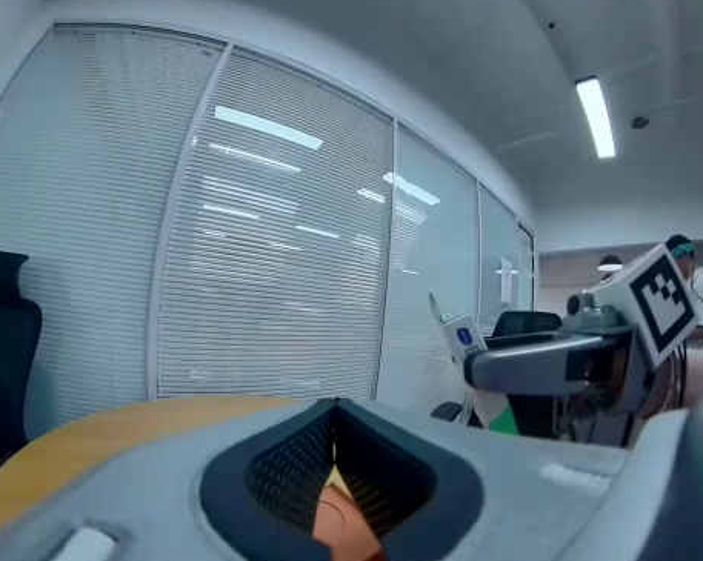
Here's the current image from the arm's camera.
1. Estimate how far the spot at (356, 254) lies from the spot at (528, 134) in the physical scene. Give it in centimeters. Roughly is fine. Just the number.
318
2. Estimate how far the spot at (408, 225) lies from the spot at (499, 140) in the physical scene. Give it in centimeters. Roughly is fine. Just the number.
232
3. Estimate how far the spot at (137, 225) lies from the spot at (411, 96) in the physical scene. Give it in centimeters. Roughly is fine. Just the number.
205
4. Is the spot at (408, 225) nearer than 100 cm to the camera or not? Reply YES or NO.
NO
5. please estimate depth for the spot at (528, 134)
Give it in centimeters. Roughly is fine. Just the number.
240
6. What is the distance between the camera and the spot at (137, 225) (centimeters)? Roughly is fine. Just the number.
68
